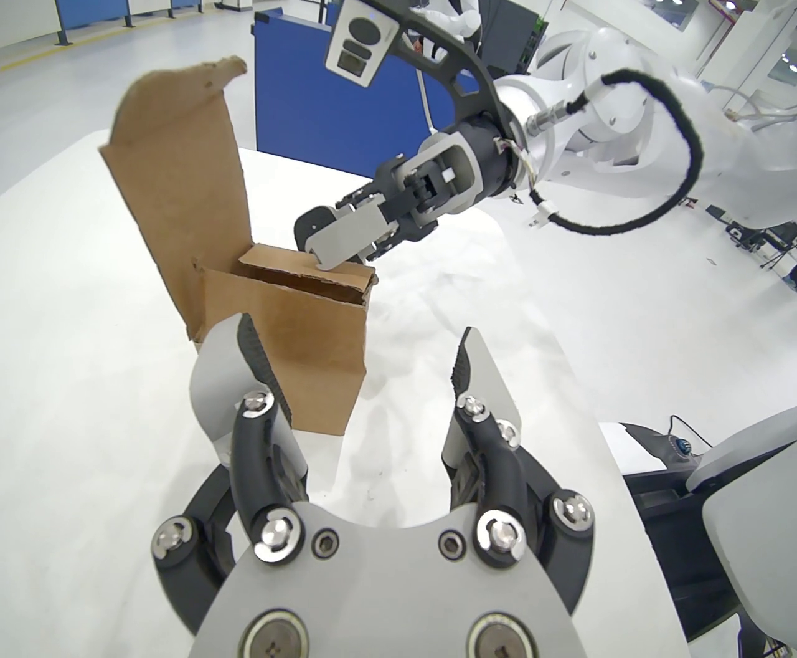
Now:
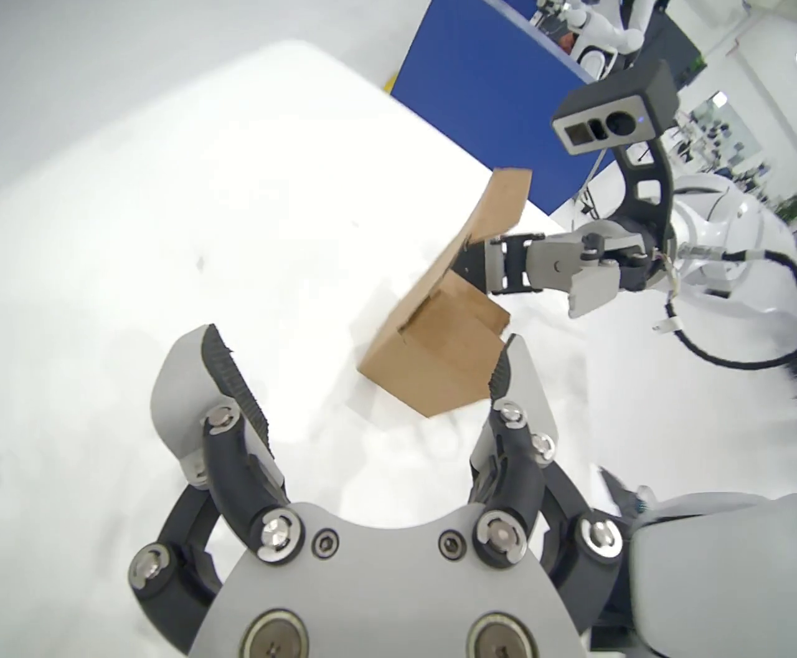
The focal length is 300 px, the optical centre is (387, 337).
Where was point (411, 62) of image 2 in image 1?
[262, 112]
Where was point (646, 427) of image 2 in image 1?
[646, 357]
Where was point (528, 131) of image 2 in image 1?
[403, 132]
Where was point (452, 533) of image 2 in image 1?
on the gripper
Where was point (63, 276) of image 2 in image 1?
out of view
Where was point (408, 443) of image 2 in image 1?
hidden
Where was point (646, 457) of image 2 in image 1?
[660, 385]
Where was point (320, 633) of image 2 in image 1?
on the gripper
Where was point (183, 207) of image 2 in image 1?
out of view
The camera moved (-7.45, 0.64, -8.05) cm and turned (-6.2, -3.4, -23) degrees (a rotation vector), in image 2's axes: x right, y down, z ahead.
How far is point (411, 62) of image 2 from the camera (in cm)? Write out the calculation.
Same point in image 1: (262, 112)
Lens distortion: too large to triangulate
Depth by eye ≈ 73.1 cm
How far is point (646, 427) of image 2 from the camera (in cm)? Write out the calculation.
Same point in image 1: (646, 357)
Lens distortion: too large to triangulate
Depth by eye ≈ 172.7 cm
